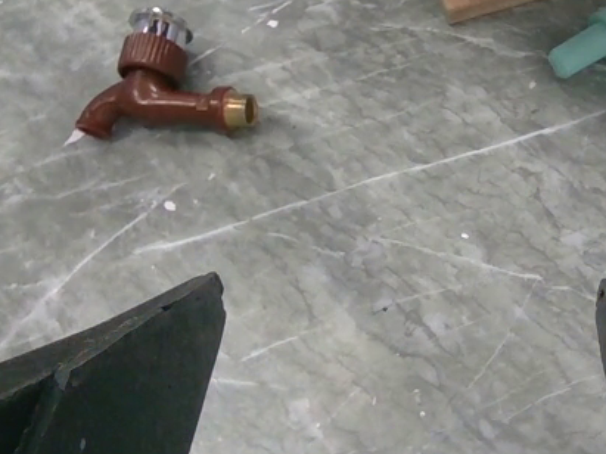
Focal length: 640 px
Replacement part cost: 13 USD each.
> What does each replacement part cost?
13 USD
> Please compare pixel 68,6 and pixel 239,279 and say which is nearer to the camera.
pixel 239,279
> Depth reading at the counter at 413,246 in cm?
About 34.4 centimetres from the camera.
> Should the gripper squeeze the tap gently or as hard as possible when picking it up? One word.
Gently
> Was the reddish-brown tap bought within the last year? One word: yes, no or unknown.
Unknown
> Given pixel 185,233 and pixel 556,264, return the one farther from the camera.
pixel 185,233
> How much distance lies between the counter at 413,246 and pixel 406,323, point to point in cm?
About 4.3 centimetres, straight-line.
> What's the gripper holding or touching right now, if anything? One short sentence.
The gripper doesn't appear to be holding or touching any object.
